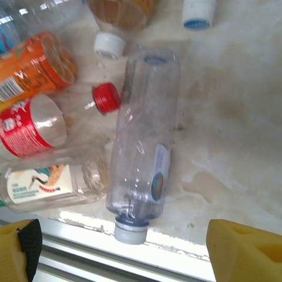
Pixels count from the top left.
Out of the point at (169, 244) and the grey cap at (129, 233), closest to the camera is the grey cap at (129, 233).
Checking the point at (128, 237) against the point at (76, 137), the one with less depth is the point at (128, 237).
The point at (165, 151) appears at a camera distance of 224 mm.
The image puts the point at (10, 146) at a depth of 232 mm.
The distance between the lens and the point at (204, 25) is 228 mm.
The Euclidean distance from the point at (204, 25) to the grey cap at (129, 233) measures 208 mm.
